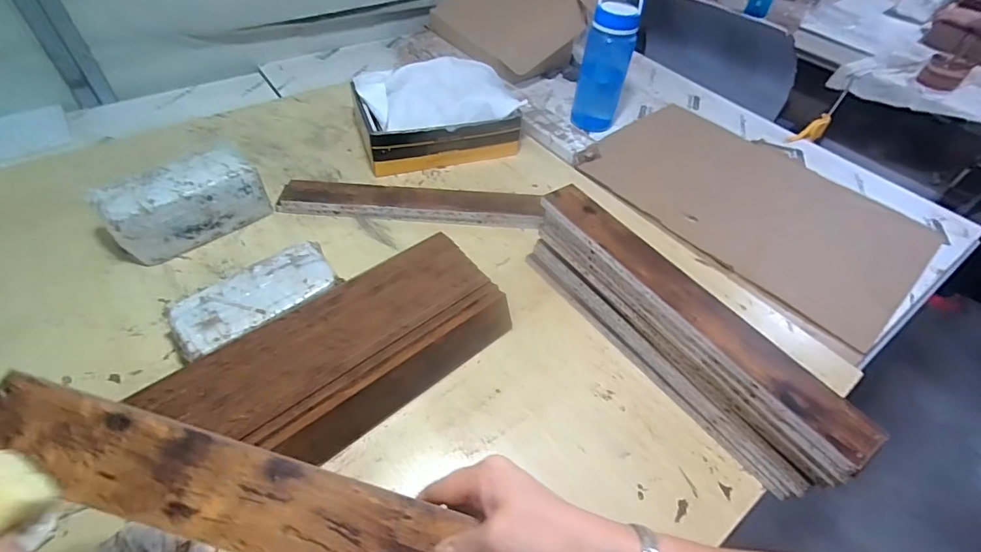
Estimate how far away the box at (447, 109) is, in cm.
94.1
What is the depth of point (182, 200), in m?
0.688
